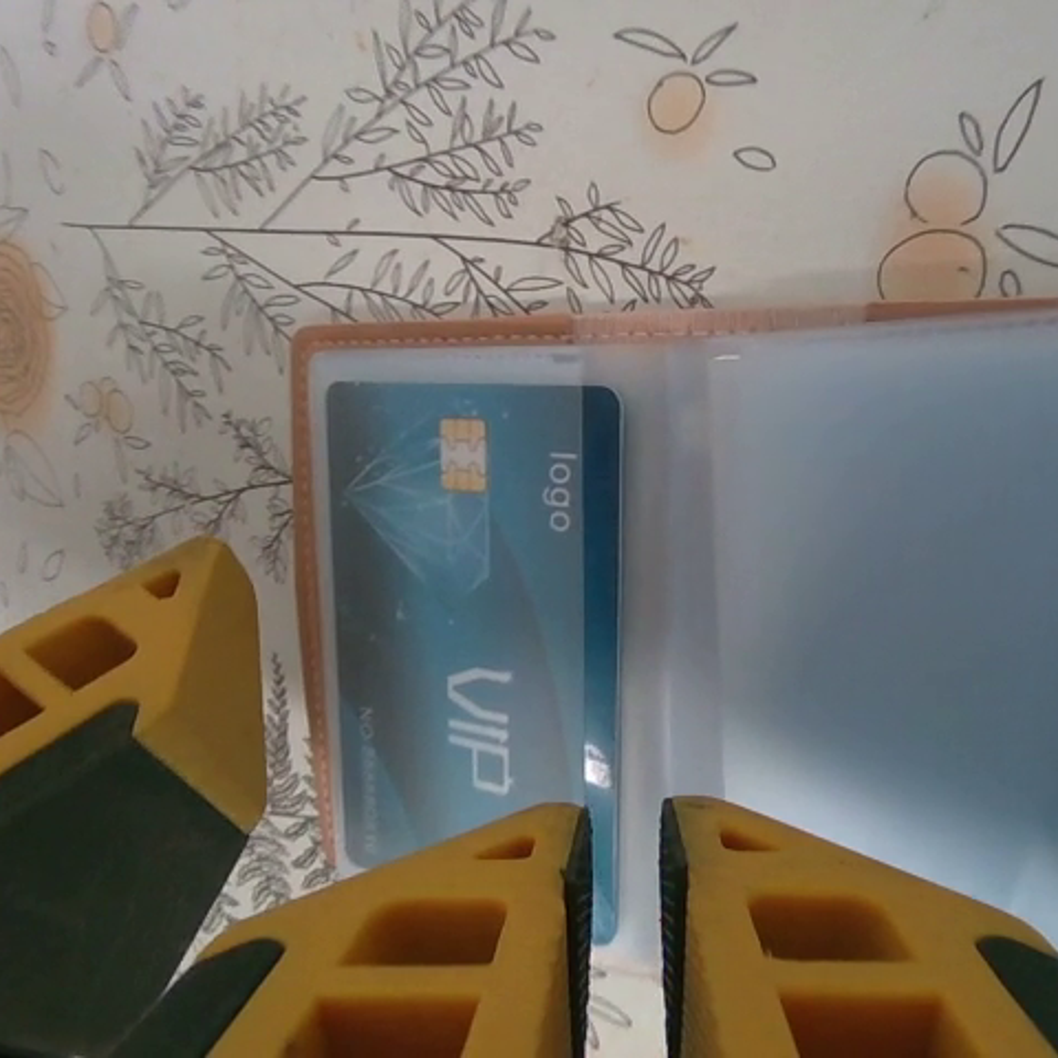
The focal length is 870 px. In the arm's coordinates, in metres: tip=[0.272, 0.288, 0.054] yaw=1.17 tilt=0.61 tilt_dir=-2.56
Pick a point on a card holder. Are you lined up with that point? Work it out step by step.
Card holder: at (951, 620)
Where the gripper would land if it went straight down: (742, 745)
Error right in the picture ≈ 0.027 m
Error up in the picture ≈ 0.021 m
Picture right, in the arm's axes = (cos(yaw), sin(yaw)) = (cos(1.17), sin(1.17)) = (0.390, 0.921)
Picture up, in the arm's axes = (-sin(yaw), cos(yaw)) = (-0.921, 0.390)
Move = error right × picture right + error up × picture up = 0.027 × (0.390, 0.921) + 0.021 × (-0.921, 0.390) = (-0.009, 0.033) m
Goal = tip + move = (0.272, 0.288) + (-0.009, 0.033) = (0.263, 0.321) m
Distance to move = √((-0.009)² + 0.033²) = 0.034 m
Lined up (within 0.02 m)? 0.034 ≥ 0.02, so no
